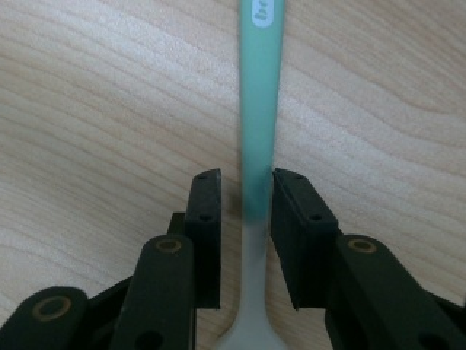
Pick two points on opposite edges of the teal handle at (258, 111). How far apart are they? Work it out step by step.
True span ≈ 1.2 cm
Endpoints: (241, 111), (275, 111)
Span in the image = 275 − 241 = 34 px
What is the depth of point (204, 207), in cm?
7.5
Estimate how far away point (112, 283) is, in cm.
12.2
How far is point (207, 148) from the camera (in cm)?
11.5
